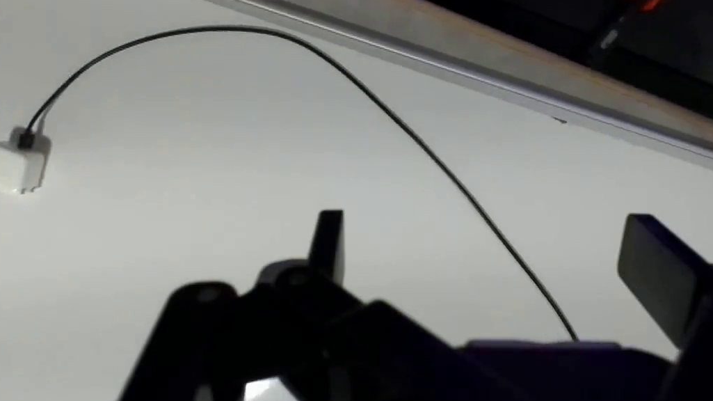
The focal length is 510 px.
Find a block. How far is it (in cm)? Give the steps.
Position in the image: (12, 167)
Endpoints: (8, 193), (17, 148)
Size in the image = sqrt((17 - 8)**2 + (193 - 148)**2) = 46 px
Actual size ~ 4.8 cm
Depth = focal length * actual size / size in the image = 510 * 4.8 / 46 = 53.2 cm
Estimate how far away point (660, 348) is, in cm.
49.4
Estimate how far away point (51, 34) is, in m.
0.519
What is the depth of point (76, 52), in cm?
51.9
